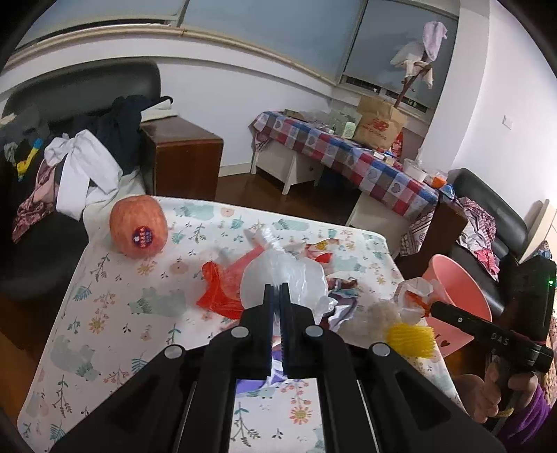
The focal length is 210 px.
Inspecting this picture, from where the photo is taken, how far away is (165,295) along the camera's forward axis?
0.215 metres

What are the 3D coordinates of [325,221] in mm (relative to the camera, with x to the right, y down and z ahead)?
(329, -100, 1429)

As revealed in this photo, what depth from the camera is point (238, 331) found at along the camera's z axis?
0.253 ft

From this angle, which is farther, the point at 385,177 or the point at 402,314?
the point at 385,177

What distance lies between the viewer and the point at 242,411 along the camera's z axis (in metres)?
0.144

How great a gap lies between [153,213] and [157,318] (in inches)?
4.69

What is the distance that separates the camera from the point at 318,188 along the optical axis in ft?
5.995

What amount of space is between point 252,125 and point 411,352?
5.276ft

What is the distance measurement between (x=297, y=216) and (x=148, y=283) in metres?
1.221

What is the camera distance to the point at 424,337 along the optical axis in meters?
0.231

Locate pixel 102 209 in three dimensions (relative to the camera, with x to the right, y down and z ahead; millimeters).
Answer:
(-444, -69, 411)

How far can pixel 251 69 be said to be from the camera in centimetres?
105.0

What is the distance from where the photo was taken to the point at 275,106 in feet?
4.754

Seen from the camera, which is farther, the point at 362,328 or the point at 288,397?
the point at 362,328

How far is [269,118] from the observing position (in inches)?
54.55

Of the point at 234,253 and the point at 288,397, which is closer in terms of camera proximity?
the point at 288,397

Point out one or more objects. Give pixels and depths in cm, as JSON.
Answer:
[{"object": "floral tablecloth", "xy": [115, 314], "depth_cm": 17.2}]

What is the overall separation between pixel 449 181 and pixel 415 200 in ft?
2.293
